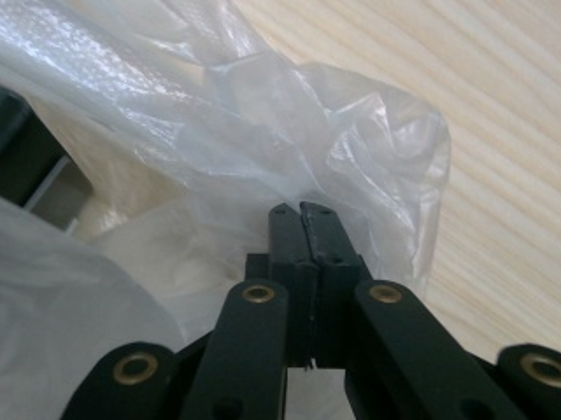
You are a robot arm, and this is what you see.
Looking through the camera, the spot at pixel [491, 123] is about 5.7 inches away.
The distance between the camera and the spot at pixel [472, 254] comes out to 5.2 inches.
In this image, the depth of the spot at pixel [482, 214] is roughly 5.4 inches.
The camera is separated from the spot at pixel [249, 123] by 4.2 inches.
